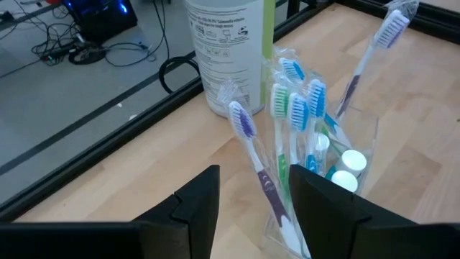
If the white cap at (343, 179) is going to bump into the toothbrush at (241, 121) by moving sideways, it has to move which way in the picture, left or right? left
If the white cap at (343, 179)'s image x-coordinate (increasing rightward) were mistakenly reported using the toothbrush at (241, 121)'s, would the value be too large or too small? too small
